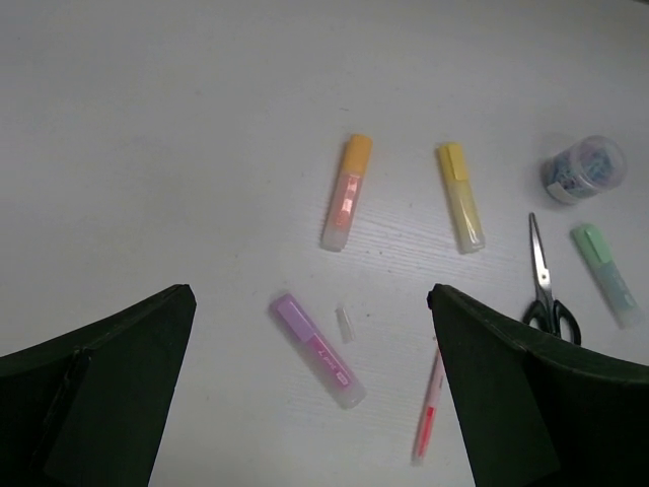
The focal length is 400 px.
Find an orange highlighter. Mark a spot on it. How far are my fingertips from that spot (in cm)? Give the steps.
Where the fingertips would meet: pixel (311, 292), depth: about 14.9 cm
Orange highlighter: pixel (359, 146), depth: about 39.5 cm
Ahead = object depth - fingertip depth = 39.5 - 14.9 = 24.6 cm
Right of the fingertips: about 3.8 cm
Down from the fingertips: about -11.8 cm
Total distance = sqrt(ahead^2 + right^2 + down^2) = sqrt(24.6^2 + 3.8^2 + (-11.8)^2) = 27.5 cm
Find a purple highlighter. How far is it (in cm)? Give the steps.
Position in the image: (341, 380)
Edges: (280, 298), (356, 403)
Apparent size = sqrt((356 - 280)^2 + (403 - 298)^2) = 130 px
Actual size: about 11.8 cm
Distance from the camera = focal length * actual size / apparent size = 400 * 11.8 / 130 = 36.3 cm
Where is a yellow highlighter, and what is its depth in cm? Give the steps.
Position in the image: (451, 157)
Edges: (448, 144), (474, 251)
Apparent size = sqrt((474 - 448)^2 + (251 - 144)^2) = 110 px
Actual size: about 11.4 cm
Distance from the camera = focal length * actual size / apparent size = 400 * 11.4 / 110 = 41.5 cm
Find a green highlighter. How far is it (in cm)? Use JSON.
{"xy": [591, 244], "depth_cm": 42.2}
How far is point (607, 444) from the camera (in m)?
0.059
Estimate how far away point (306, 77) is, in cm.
41.7
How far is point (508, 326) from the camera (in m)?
0.099
